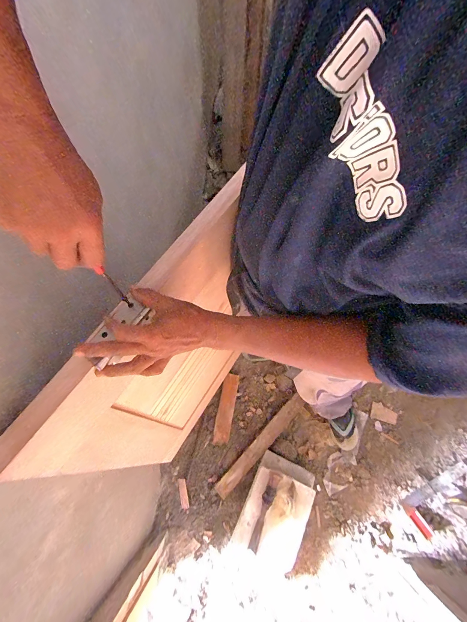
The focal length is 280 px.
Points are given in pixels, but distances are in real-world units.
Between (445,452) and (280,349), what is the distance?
1152 millimetres

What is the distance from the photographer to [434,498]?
0.976 metres

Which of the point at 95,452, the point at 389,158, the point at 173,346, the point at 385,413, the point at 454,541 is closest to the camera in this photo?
the point at 389,158

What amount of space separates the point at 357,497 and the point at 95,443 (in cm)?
100.7

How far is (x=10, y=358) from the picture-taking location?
0.342 m

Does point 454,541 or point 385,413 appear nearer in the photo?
point 454,541

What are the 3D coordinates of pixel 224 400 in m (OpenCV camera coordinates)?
(-0.037, 0.370, 1.172)

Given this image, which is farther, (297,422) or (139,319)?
(297,422)

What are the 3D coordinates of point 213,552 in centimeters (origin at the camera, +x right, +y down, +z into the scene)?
(-7.1, 84.9, 99.3)

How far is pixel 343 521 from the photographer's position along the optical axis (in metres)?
1.005

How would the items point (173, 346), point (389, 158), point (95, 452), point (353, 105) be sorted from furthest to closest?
point (95, 452)
point (173, 346)
point (389, 158)
point (353, 105)

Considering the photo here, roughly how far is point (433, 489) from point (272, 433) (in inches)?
22.69

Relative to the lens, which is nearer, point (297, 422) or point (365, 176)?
point (365, 176)

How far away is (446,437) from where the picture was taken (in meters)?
1.131

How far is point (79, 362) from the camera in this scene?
1.199 ft

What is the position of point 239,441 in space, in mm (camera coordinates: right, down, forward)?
(23, 525, 1133)

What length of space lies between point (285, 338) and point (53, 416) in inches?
11.92

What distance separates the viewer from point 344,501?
3.418 feet

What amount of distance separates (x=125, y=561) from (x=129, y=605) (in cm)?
9.9

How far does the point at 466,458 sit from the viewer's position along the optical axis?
3.446 feet

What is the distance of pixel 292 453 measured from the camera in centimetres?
110.4

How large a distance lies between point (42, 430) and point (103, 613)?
0.519 metres

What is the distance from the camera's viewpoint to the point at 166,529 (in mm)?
973
